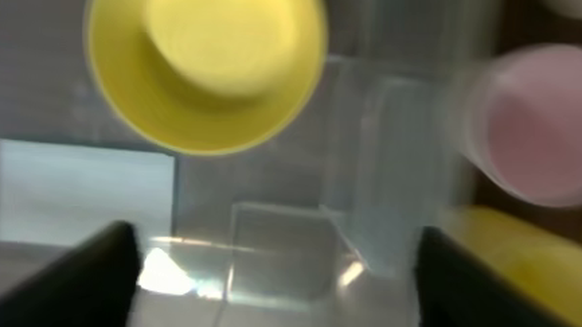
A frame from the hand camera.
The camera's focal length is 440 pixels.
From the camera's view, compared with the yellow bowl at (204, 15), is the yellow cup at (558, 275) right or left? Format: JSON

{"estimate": "right"}

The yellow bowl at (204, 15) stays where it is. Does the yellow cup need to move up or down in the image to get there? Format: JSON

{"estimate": "up"}

